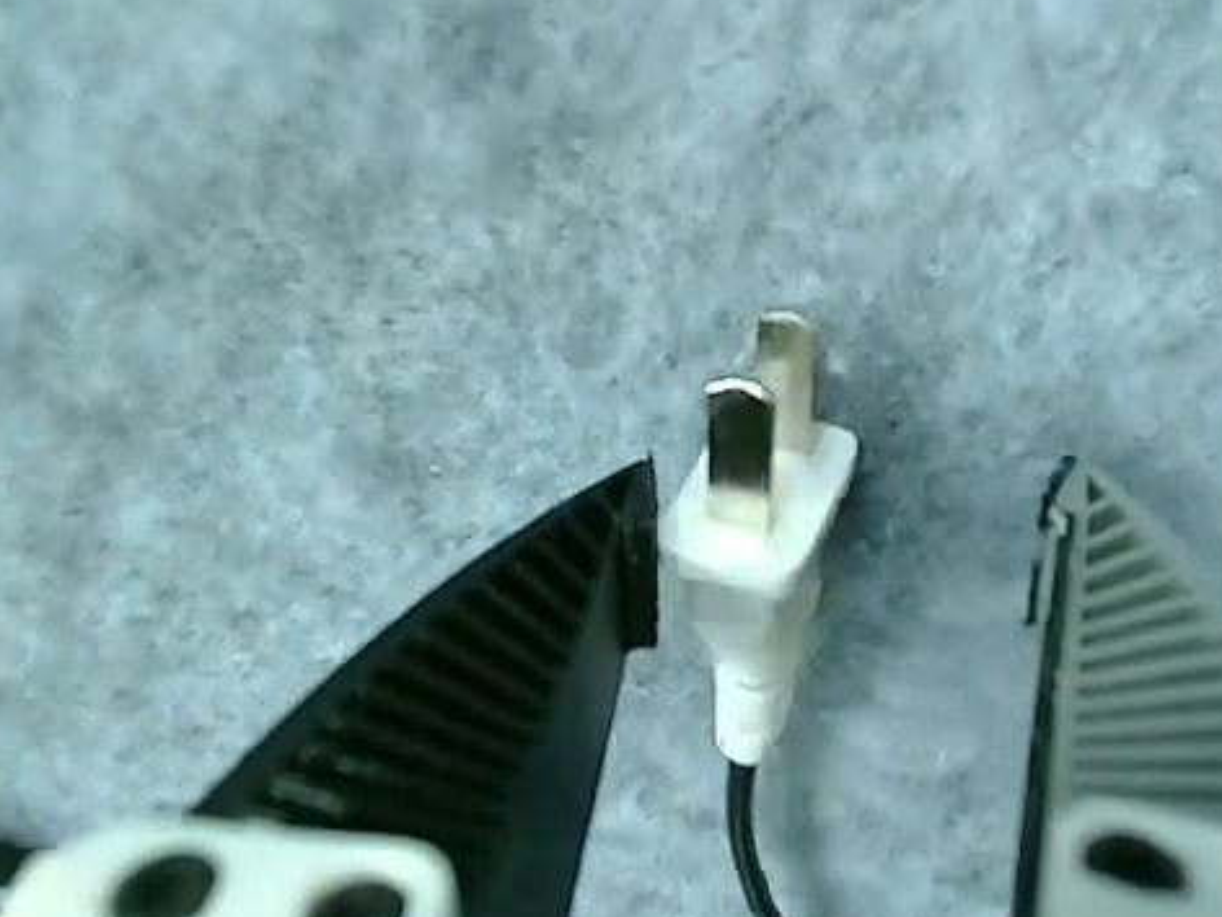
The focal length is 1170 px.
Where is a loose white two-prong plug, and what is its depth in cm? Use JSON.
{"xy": [762, 534], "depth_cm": 11.8}
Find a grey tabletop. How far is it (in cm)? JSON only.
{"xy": [283, 22], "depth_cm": 10.8}
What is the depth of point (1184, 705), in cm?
8.9
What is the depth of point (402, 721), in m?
0.092
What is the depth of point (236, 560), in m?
0.141
